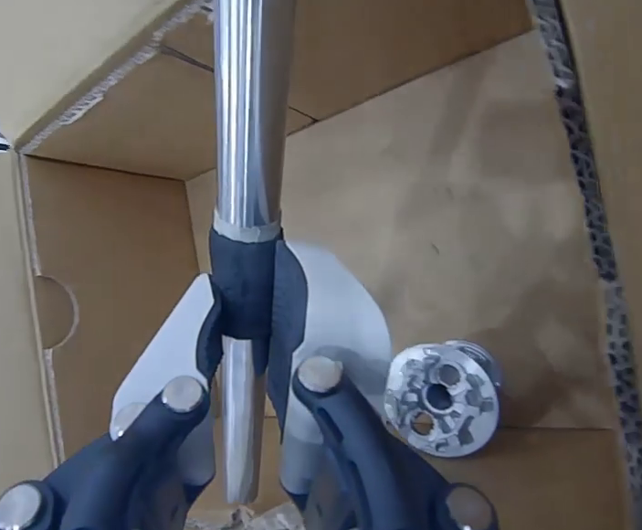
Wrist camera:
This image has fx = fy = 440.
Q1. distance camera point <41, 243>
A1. Around 0.276 m.

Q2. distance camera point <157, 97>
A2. Around 0.244 m.

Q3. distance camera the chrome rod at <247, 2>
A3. Around 0.083 m.

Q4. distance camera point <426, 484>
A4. Around 0.079 m.

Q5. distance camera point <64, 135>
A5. Around 0.260 m.

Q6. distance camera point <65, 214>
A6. Around 0.295 m.

